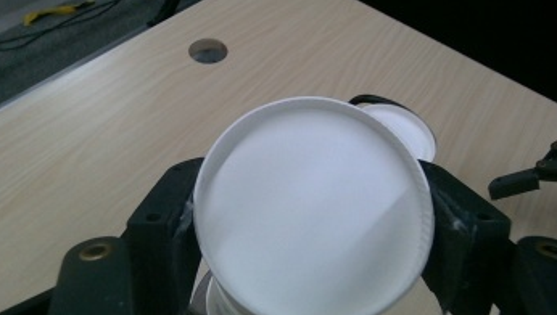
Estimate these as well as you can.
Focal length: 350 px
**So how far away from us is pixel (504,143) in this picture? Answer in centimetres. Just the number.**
41.5

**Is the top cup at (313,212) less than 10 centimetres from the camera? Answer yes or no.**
yes

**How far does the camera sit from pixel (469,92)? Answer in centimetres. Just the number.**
45.8

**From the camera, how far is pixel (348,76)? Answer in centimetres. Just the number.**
44.8

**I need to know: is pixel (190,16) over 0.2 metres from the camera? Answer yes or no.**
yes

